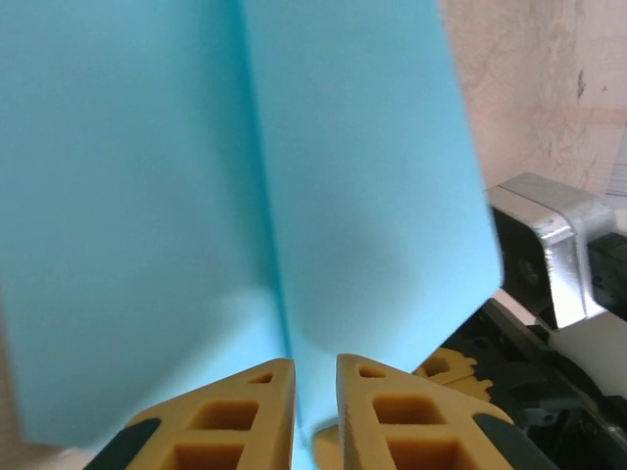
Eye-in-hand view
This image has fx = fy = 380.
So how far away from us is the surface at (152, 101) in this picture in cm? -> 7.6 centimeters
Range to the surface at (179, 352) in cm? -> 9.8 centimeters
Assess if the surface at (79, 181) is at a larger distance from the camera than the surface at (381, 67). -> Nope
So how far away from us is the surface at (363, 374) in this picture in cm? -> 8.2 centimeters
Determine whether the surface at (29, 168) is positioned farther from the camera than the surface at (261, 89). -> Nope
